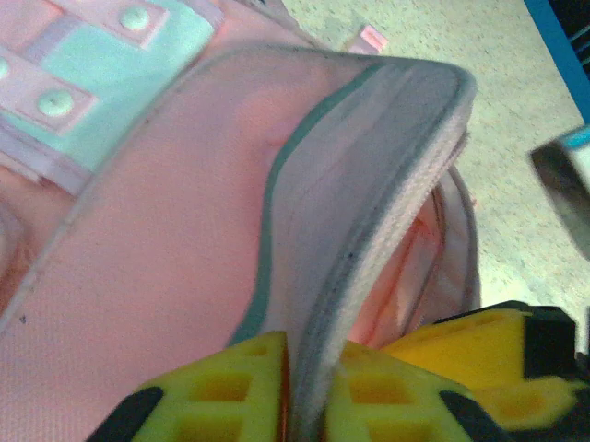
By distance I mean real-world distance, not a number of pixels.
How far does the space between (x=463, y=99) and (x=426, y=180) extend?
2.3cm

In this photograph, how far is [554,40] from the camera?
0.458 meters

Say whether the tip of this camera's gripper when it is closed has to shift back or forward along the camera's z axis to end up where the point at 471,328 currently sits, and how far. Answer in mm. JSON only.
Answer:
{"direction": "forward", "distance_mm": 43}

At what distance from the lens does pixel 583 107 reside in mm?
442

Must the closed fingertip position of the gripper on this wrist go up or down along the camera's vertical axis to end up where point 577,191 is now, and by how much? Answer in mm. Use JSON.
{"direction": "up", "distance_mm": 43}

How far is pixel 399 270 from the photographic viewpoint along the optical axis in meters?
0.175

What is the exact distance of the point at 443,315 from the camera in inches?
6.60

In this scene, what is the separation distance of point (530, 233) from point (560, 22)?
31.8 centimetres

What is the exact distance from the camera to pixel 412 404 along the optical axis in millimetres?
61

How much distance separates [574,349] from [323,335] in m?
0.113

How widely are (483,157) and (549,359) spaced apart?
11.07 inches

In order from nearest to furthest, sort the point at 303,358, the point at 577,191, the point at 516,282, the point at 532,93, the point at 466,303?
the point at 303,358
the point at 577,191
the point at 466,303
the point at 516,282
the point at 532,93

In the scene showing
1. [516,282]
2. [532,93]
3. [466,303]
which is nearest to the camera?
[466,303]

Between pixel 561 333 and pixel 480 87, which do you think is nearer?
pixel 561 333

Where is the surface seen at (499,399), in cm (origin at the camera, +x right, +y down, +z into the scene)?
(5.2, 4.5, 9.0)

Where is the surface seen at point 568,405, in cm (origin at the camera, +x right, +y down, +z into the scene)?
(6.1, 4.1, 7.9)

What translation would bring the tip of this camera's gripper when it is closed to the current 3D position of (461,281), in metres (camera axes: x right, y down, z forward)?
(0.078, -0.005, 0.077)

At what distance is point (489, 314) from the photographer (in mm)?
141

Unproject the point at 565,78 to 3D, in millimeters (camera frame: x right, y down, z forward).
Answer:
(339, -178, 445)

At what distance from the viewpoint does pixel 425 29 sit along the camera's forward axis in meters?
0.381

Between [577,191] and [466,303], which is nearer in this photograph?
[577,191]

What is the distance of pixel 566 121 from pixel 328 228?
48.7 centimetres

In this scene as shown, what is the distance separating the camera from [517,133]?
0.389 metres

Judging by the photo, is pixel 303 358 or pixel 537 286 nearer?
pixel 303 358

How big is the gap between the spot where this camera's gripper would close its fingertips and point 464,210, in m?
0.122

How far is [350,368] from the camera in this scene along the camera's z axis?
0.229 feet

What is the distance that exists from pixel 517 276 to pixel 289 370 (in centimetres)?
33.9
